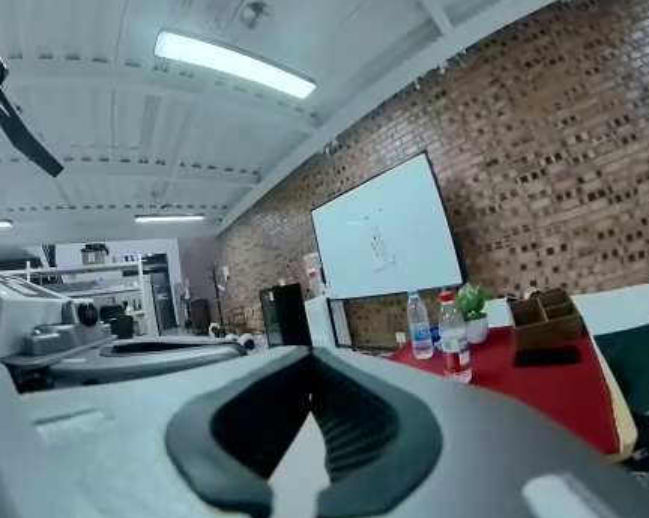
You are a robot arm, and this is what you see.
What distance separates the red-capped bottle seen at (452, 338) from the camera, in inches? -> Seen from the camera, the red-capped bottle seen at (452, 338) lies at a depth of 19.9 in.
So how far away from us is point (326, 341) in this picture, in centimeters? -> The camera is separated from point (326, 341) by 227.0 cm.
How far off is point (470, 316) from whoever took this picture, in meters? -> Point (470, 316) has a depth from the camera of 0.696 m.
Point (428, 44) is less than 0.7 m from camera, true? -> no
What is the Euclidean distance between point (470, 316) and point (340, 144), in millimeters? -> The distance of point (470, 316) from point (340, 144) is about 2157 mm.
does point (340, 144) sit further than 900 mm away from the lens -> yes
